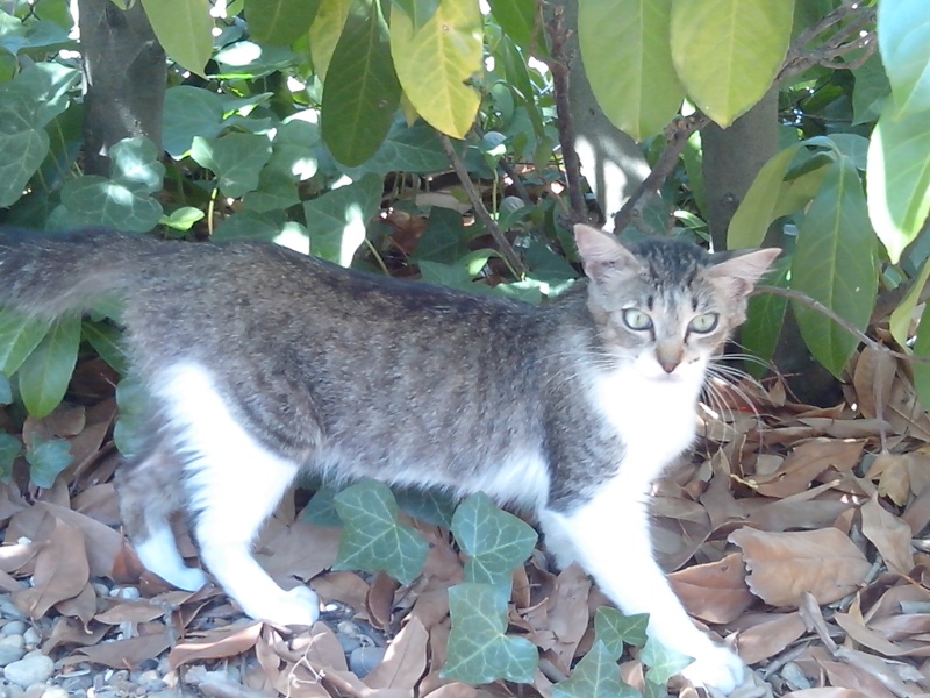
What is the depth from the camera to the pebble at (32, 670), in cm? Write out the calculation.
Opposite edges: (4, 676), (54, 663)
Physical span parallel to the image plane ~ 2.9 cm
Span in the image = sqrt((54 - 4)**2 + (676 - 663)**2) = 52 px
Focal length ~ 1530 px
Depth = focal length * physical span / span in the image = 1530 * 2.9 / 52 = 85.3 cm
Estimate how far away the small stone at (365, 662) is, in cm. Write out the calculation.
Opposite edges: (348, 657), (383, 657)
Physical span parallel to the image plane ~ 2.0 cm
Span in the image = 383 - 348 = 35 px
Depth = focal length * physical span / span in the image = 1530 * 2.0 / 35 = 87.4 cm
